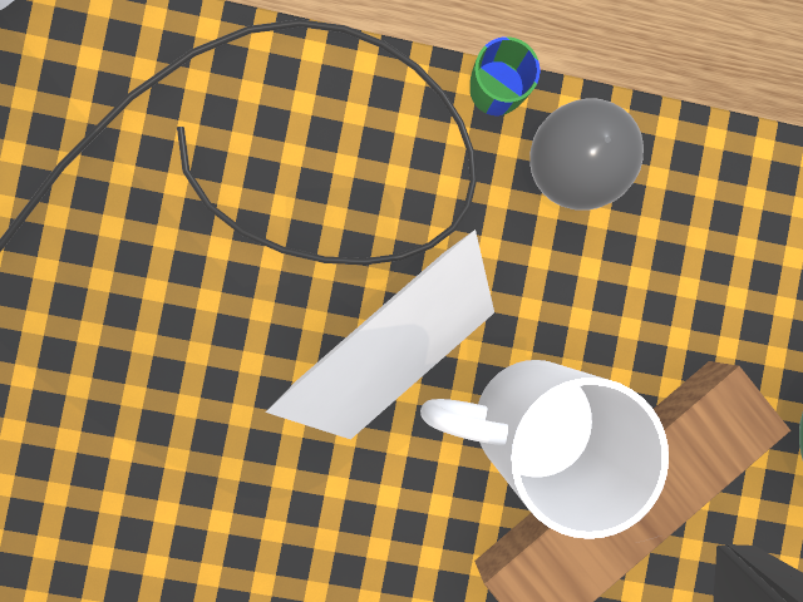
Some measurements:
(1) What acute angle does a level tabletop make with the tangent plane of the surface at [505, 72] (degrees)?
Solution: ~1 degree
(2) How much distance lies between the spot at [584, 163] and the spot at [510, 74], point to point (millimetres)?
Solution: ~84 millimeters
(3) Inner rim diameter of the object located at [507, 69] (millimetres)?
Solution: ~31 millimeters
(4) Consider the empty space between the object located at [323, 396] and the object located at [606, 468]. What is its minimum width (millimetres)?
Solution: ~19 millimeters
